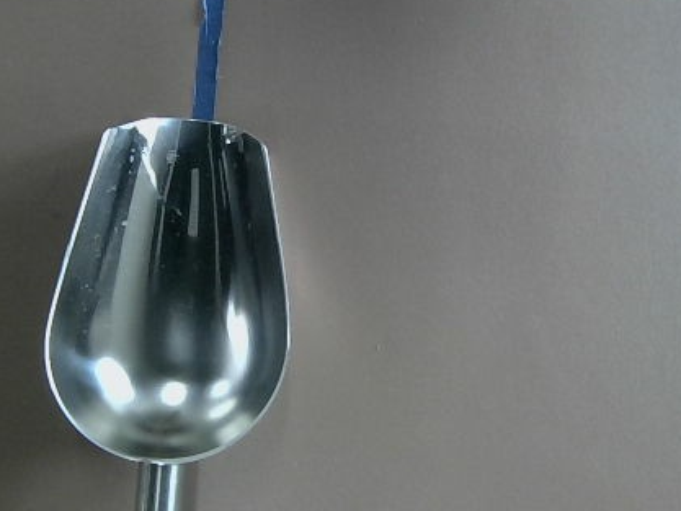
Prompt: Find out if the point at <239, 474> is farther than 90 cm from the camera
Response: no

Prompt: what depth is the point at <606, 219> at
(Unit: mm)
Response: about 359 mm

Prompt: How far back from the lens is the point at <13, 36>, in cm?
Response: about 34.1 cm

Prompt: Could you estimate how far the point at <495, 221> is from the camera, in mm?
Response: about 356 mm

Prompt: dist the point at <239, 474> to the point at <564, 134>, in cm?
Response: about 21.9 cm

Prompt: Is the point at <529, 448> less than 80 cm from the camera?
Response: yes

